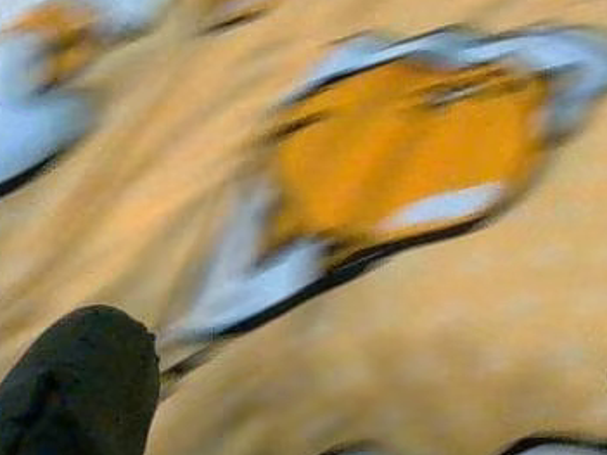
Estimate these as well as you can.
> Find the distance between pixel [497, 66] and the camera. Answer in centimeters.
35.5 centimeters
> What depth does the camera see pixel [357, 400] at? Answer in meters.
0.272 meters
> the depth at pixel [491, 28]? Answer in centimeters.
37.8 centimeters
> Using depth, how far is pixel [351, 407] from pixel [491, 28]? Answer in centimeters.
22.2 centimeters
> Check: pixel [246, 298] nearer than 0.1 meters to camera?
No
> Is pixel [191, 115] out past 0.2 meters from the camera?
Yes
